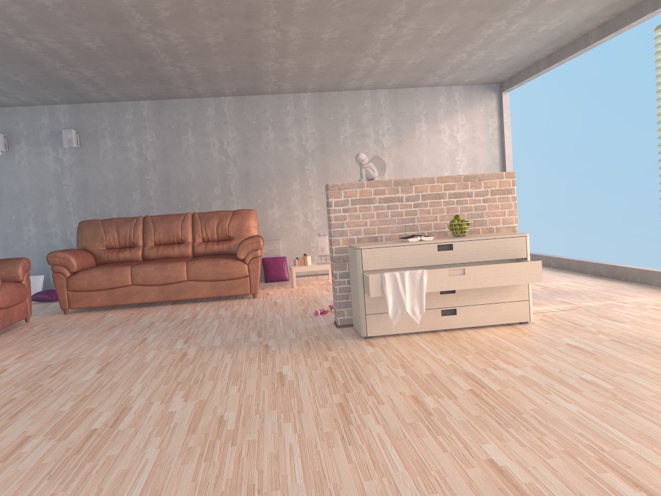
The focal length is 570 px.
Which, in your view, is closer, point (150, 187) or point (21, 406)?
point (21, 406)

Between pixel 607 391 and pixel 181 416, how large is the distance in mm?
1846

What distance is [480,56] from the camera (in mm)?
6410

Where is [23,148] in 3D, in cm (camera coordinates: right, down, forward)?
(-394, -127, 734)

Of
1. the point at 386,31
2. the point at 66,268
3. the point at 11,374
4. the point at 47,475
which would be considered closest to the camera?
the point at 47,475

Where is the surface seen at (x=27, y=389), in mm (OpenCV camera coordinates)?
(-1658, 772, 3132)

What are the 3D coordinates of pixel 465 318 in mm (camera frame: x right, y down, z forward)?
(903, 472, 3822)

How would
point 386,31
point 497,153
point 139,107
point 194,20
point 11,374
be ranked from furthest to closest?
point 497,153 → point 139,107 → point 386,31 → point 194,20 → point 11,374

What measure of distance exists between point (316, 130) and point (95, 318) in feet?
12.5

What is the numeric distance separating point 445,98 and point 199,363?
5758 mm

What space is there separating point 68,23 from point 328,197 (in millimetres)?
2513

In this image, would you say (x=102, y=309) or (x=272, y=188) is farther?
(x=272, y=188)

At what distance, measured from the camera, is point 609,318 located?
3.87 metres

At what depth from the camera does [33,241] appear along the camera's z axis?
7415 millimetres

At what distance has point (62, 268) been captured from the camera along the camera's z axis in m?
5.79

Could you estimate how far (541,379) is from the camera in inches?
105

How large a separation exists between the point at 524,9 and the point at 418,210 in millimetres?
2170

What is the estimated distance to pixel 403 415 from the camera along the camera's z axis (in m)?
2.34

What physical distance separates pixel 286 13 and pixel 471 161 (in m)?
4.14

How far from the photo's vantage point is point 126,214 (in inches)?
296

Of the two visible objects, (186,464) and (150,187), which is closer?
(186,464)

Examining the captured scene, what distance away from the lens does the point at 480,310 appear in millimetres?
3829

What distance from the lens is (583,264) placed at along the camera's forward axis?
617 cm
